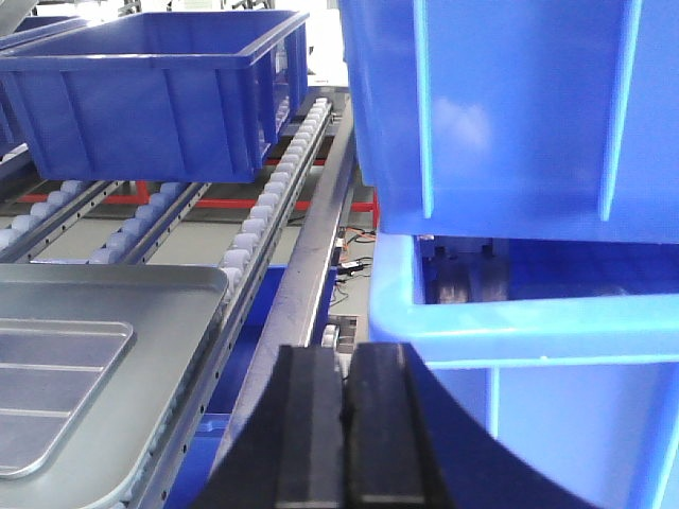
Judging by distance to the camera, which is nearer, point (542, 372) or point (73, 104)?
point (542, 372)

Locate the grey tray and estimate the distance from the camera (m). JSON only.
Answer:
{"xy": [139, 351], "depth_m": 0.416}

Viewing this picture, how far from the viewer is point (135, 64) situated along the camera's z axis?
0.649 meters

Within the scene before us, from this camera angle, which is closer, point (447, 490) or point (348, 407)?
point (447, 490)

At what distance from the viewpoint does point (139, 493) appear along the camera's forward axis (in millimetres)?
336

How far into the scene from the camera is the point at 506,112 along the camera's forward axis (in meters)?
0.228

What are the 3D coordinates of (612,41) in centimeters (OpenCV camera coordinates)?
(10.5, -7.5, 20.3)

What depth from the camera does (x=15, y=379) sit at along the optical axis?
1.271 ft

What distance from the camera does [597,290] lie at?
44.1 cm

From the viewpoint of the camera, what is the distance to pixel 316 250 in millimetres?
518

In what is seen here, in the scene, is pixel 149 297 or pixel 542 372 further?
pixel 149 297

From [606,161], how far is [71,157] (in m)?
0.680

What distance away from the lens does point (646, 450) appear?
0.215 metres

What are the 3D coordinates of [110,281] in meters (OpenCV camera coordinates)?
(-0.218, 0.042, 0.504)

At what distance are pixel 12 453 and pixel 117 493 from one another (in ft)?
0.260

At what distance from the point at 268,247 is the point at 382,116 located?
0.463 meters

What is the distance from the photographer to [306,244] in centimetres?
53.1

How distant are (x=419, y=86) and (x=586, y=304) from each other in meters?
0.109
